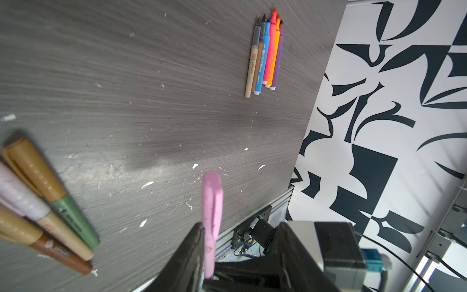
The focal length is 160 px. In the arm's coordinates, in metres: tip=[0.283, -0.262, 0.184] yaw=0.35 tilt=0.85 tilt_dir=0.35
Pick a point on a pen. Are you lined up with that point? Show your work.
Pen: at (212, 214)
Spot straight below the gripper: (210, 209)
Error right in the picture ≈ 0.001 m
Error up in the picture ≈ -0.007 m
Picture right, in the arm's axes = (cos(yaw), sin(yaw)) = (cos(0.35), sin(0.35)) = (0.939, 0.343)
Picture up, in the arm's axes = (-sin(yaw), cos(yaw)) = (-0.343, 0.939)
Move = error right * picture right + error up * picture up = 0.001 * (0.939, 0.343) + (-0.007) * (-0.343, 0.939) = (0.003, -0.006) m
Target = tip + move = (0.283, -0.262) + (0.003, -0.006) = (0.286, -0.268) m
Distance to move = sqrt(0.003^2 + (-0.006)^2) = 0.007 m
Lined up (within 0.02 m)? 0.007 < 0.02, so yes
